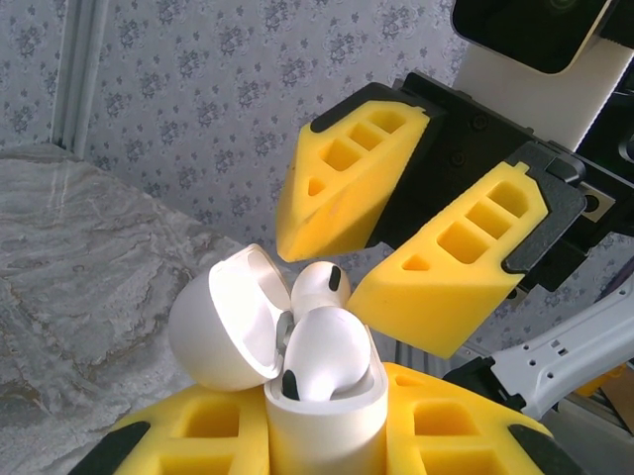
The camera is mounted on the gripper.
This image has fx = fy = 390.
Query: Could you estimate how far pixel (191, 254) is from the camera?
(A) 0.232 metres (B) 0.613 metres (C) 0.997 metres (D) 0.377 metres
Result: B
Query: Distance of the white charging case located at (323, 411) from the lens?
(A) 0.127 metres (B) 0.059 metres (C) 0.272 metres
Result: B
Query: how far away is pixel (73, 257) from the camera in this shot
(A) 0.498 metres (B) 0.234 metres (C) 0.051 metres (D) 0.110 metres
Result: A
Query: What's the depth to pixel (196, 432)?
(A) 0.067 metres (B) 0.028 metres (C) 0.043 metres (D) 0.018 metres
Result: A
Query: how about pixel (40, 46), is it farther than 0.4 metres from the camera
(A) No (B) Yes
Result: B
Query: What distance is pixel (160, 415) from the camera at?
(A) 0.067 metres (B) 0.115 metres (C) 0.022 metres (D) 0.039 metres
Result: A
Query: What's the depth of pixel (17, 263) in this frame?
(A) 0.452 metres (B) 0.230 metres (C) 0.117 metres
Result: A
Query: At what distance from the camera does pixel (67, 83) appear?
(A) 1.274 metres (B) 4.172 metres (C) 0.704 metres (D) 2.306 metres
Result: C
